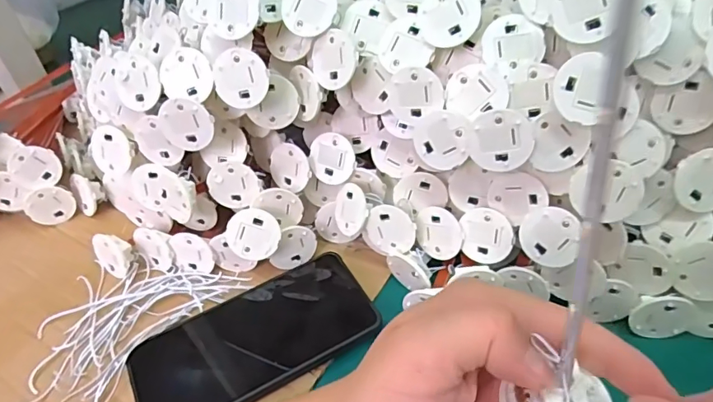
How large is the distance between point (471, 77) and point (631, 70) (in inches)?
4.10

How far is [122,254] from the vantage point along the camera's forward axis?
0.381 metres

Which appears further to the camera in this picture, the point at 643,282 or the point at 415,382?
the point at 643,282

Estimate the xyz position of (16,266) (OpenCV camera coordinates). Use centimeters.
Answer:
(-29.6, 5.7, 42.9)

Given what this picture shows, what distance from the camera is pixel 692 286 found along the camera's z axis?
310 mm

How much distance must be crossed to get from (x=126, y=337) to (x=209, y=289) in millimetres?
65

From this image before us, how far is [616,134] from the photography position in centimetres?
29.5

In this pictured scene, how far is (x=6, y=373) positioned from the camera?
34.4cm

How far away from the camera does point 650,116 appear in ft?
1.050

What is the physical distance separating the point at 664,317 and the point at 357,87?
0.252 meters

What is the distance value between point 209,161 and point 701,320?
35.8 centimetres

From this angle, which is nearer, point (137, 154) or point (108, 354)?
point (108, 354)

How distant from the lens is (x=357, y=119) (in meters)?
0.375

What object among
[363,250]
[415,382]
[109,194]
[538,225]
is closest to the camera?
[415,382]

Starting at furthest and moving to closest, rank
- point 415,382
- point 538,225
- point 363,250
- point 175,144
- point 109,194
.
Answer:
point 109,194, point 363,250, point 175,144, point 538,225, point 415,382

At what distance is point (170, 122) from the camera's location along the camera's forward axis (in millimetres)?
344

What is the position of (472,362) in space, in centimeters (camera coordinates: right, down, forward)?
(3.9, 5.4, 16.5)

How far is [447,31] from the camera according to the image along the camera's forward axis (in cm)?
30.9

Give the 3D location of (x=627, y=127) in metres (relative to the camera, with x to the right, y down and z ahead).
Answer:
(0.163, -0.044, 0.296)

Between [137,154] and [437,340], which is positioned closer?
[437,340]

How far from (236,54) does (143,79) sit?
0.253 feet

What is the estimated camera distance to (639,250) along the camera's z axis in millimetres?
320

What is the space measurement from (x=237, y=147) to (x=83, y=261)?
185mm
